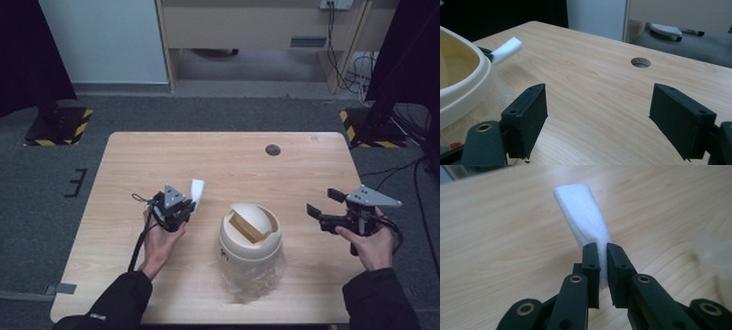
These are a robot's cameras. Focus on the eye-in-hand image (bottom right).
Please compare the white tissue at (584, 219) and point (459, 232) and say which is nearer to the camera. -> the white tissue at (584, 219)
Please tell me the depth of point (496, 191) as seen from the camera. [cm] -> 26.3 centimeters
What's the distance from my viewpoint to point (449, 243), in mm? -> 191 millimeters
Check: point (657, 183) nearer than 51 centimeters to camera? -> yes
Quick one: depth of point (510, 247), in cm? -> 18.5 centimeters
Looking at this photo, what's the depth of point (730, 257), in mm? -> 165 millimeters
